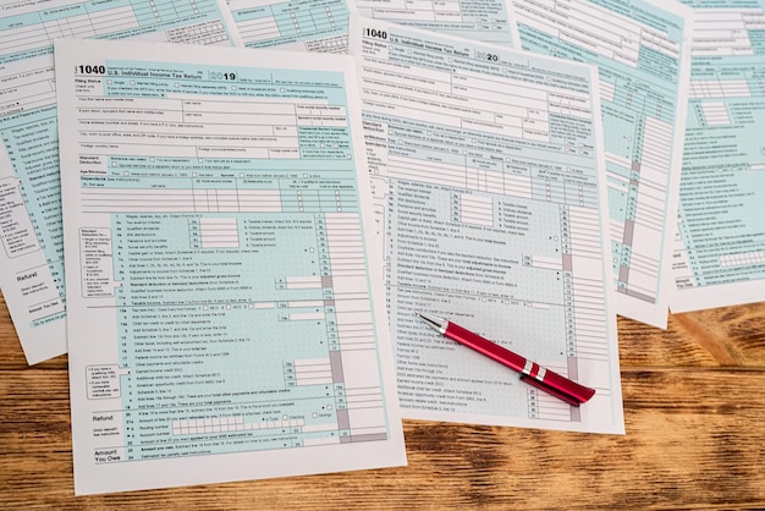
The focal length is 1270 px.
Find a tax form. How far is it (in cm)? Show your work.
Pixel: (218, 268)
Opposite edges: (185, 48), (251, 477)
Size in pixels = sqrt((251 - 185)^2 + (477 - 48)^2) = 434 px
Real size: about 27.6 cm
Distance = focal length * real size / size in pixels = 1270 * 27.6 / 434 = 80.8 cm
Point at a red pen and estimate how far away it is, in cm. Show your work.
Pixel: (513, 362)
Opposite edges: (417, 313), (588, 400)
Size in pixels = sqrt((588 - 417)^2 + (400 - 313)^2) = 192 px
Real size: about 12.7 cm
Distance = focal length * real size / size in pixels = 1270 * 12.7 / 192 = 84.0 cm
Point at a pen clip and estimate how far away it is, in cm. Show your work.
Pixel: (561, 391)
Opposite edges: (521, 379), (592, 396)
Size in pixels = sqrt((592 - 521)^2 + (396 - 379)^2) = 73 px
Real size: about 4.9 cm
Distance = focal length * real size / size in pixels = 1270 * 4.9 / 73 = 85.2 cm
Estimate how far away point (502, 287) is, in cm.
85.9
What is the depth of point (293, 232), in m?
0.822
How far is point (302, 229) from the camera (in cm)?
82.4
